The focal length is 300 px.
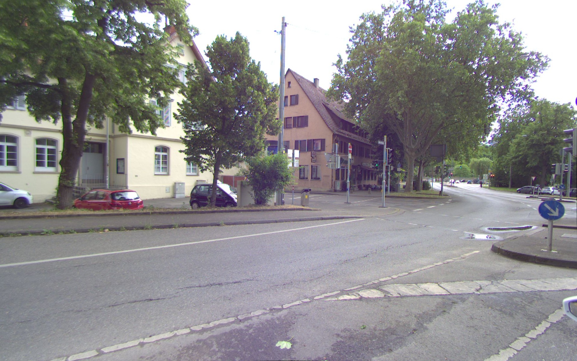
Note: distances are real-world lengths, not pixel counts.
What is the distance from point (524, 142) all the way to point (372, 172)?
36.9 m

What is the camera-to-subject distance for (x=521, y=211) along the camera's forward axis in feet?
50.7

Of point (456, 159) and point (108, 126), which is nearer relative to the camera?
point (108, 126)

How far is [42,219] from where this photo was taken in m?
8.12

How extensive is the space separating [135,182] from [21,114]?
7579 mm

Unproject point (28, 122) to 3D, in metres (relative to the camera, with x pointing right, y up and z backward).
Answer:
(-16.70, 3.67, -18.83)

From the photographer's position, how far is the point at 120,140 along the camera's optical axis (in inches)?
851

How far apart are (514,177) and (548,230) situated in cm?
8777

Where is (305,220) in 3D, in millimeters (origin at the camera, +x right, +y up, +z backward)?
(519, -1264, -10378)

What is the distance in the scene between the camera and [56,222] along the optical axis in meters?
7.84

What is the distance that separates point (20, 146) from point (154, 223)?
1699 centimetres

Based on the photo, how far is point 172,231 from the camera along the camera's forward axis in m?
7.85

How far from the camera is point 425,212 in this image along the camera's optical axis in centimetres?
1430

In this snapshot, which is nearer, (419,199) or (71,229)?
(71,229)

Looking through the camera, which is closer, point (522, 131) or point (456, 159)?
point (456, 159)

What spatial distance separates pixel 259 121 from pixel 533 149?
72.0 metres

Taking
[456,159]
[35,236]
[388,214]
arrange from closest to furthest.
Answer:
[35,236] < [388,214] < [456,159]

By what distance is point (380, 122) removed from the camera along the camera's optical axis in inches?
1355

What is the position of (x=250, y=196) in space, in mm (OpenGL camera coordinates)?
(-2047, -659, -14916)

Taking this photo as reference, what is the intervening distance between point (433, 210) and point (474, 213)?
187 cm

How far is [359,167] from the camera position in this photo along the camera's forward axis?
4277 cm

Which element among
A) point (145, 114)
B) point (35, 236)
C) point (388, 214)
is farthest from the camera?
point (145, 114)

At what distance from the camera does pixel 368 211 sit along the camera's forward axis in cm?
1346
